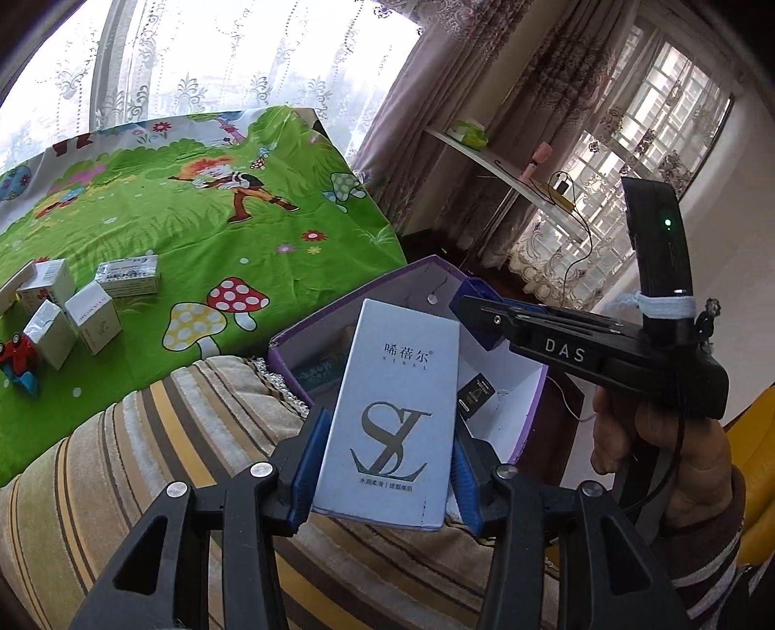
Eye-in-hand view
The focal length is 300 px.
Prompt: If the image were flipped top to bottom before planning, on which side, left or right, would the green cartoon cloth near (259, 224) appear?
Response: Left

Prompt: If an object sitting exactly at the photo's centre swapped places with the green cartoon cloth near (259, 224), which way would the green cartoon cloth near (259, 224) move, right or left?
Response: Right

